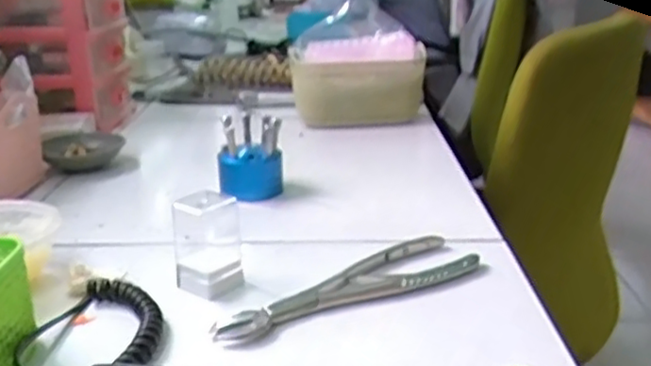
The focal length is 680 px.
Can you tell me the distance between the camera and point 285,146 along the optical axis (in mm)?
908

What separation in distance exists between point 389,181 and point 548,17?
1250 millimetres

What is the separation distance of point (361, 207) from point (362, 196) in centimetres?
1.9

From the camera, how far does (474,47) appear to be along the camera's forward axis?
189.6 centimetres

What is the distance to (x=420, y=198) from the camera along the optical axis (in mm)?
751

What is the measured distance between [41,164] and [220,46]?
2.762 feet

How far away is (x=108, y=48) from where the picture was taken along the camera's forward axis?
85.8 cm

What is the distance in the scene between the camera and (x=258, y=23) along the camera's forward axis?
2093 mm

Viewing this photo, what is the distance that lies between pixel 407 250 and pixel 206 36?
1031 millimetres

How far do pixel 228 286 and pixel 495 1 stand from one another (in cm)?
148.4

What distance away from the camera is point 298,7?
2283 mm

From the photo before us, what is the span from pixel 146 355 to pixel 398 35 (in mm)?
647

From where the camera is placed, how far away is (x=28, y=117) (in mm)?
635

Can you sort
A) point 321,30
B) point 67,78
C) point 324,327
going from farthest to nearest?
point 321,30
point 67,78
point 324,327

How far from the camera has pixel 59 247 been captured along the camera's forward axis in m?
0.532

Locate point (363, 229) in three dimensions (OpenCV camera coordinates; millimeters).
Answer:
(46, 56, 825)

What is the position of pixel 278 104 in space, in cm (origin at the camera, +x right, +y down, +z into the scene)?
(-6.4, -10.9, 94.4)

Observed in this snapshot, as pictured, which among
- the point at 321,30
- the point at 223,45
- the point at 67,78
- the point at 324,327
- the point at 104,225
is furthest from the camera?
the point at 223,45

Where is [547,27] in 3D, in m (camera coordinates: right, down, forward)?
(0.589, -0.411, 1.814)

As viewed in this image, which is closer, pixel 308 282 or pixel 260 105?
pixel 308 282

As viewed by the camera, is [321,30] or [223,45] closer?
[321,30]

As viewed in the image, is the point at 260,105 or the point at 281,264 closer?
the point at 281,264

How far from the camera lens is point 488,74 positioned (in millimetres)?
1616
